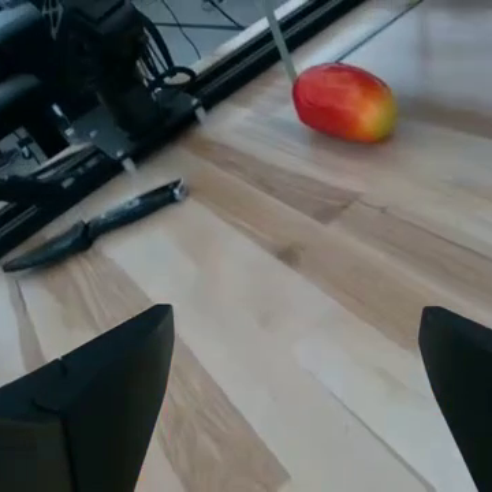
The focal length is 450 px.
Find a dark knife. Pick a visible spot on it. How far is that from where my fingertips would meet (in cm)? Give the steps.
Where the fingertips would meet: at (300, 325), depth ≈ 10.9 cm
Dark knife: at (74, 241), depth ≈ 41.9 cm
Ahead = object depth - fingertip depth = 41.9 - 10.9 = 31.0 cm
Right of the fingertips ≈ -18.3 cm
Down from the fingertips ≈ -2.7 cm
Total distance = √(ahead² + right² + down²) = √(31.0² + (-18.3)² + (-2.7)²) = 36.1 cm
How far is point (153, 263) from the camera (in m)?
0.373
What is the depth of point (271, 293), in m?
0.301
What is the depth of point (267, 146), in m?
0.438
